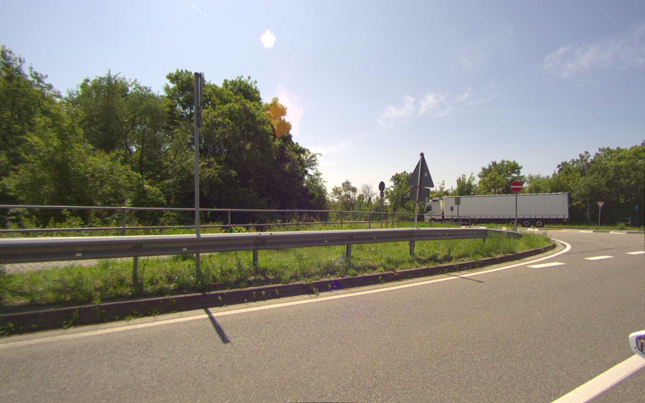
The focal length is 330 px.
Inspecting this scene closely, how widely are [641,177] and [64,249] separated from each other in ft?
200

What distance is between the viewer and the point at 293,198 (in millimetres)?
27775

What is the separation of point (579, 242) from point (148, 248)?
15.9 m

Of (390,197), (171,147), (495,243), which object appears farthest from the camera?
(390,197)

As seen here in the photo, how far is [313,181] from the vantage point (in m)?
33.3

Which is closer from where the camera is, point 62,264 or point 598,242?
point 62,264

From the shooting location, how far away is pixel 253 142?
79.0ft

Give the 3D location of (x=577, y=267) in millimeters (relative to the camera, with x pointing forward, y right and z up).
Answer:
(8137, 6224, -1510)

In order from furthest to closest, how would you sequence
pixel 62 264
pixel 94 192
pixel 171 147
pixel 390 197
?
pixel 390 197 > pixel 171 147 > pixel 94 192 > pixel 62 264

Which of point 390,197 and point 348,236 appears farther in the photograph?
point 390,197

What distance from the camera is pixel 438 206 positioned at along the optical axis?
4556cm

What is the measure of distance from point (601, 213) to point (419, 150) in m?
50.1

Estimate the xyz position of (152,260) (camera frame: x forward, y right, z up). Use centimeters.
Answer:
(648, -338, -107)

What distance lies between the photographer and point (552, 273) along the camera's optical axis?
289 inches

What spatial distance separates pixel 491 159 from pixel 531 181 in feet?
32.2

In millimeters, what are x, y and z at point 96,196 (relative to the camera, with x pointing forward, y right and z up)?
(16244, -11217, 365)

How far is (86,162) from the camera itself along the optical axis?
44.9ft

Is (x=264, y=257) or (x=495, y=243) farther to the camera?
(x=495, y=243)

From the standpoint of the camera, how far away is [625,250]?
1138 cm

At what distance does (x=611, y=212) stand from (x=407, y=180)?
49989 mm

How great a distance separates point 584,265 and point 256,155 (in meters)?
17.5

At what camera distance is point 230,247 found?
5542 millimetres

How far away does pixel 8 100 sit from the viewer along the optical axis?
59.1 ft
